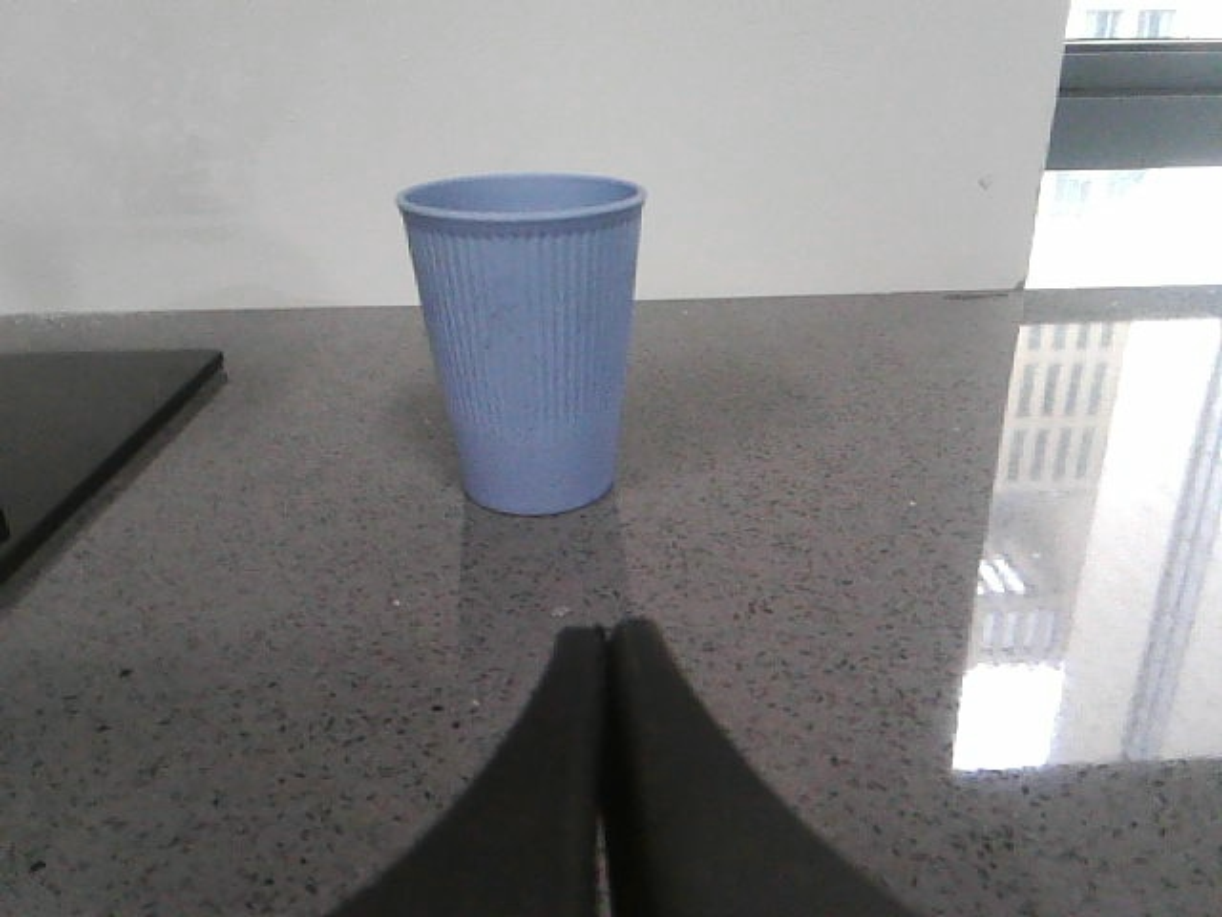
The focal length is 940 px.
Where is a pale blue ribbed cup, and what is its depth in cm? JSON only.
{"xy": [524, 256], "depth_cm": 28.0}
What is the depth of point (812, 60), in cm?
53.4
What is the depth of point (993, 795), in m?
0.213
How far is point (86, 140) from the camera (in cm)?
53.4
